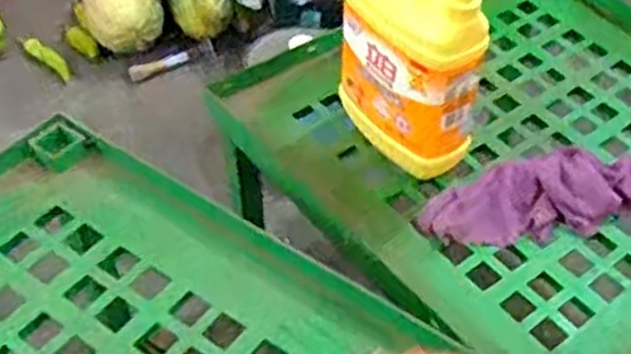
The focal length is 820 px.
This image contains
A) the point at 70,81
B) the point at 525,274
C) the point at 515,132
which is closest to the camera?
the point at 525,274

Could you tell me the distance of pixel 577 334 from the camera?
26.49 inches

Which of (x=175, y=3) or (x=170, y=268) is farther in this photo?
(x=175, y=3)

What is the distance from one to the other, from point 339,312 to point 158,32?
0.871m

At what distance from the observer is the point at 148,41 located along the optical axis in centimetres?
137.0

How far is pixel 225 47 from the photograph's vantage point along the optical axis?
1.469m

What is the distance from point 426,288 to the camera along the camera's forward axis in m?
0.688

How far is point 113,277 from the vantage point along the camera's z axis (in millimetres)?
691

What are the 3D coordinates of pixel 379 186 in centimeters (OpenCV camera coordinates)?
(6.3, 0.9, 79.4)

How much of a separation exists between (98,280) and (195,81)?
789 mm

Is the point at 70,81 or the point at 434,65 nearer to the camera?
the point at 434,65

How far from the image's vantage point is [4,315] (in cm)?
67.0

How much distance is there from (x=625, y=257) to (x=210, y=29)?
878mm

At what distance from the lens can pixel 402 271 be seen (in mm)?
699

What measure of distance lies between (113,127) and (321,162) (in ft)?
2.083

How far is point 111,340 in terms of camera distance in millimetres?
653

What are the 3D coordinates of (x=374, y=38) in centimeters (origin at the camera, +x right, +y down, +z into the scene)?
(5.3, -12.4, 72.8)

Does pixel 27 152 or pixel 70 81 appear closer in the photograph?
pixel 27 152

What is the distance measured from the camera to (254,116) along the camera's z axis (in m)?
0.849

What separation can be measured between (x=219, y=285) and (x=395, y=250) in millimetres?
154

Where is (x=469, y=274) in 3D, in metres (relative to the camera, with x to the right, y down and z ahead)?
(0.136, 0.086, 0.719)

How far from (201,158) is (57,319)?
0.614 metres

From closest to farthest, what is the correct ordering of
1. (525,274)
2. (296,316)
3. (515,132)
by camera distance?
(296,316) → (525,274) → (515,132)
